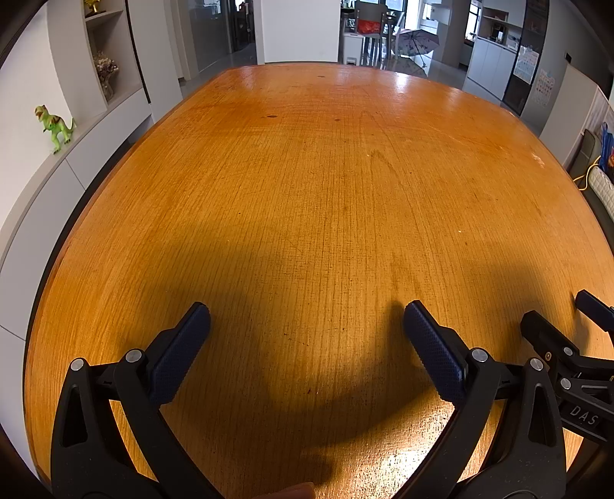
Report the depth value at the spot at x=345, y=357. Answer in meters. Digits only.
0.103
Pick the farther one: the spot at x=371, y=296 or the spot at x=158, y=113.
spot at x=158, y=113
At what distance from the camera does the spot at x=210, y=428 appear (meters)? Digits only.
0.080
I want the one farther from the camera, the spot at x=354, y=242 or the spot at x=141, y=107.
spot at x=141, y=107
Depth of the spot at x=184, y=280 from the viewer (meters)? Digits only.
0.125
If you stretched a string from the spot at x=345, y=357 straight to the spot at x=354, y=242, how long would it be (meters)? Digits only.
0.067
